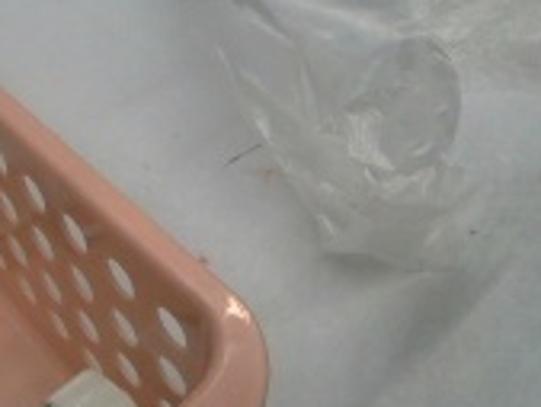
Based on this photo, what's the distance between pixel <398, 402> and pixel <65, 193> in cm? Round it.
Approx. 11 cm.
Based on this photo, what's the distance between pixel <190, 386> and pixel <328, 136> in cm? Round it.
Approx. 15 cm.
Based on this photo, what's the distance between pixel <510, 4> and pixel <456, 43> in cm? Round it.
Approx. 5 cm.
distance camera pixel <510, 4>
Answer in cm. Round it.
Approx. 33 cm.
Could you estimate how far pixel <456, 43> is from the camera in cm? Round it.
Approx. 31 cm.
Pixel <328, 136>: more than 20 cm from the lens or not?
Yes.
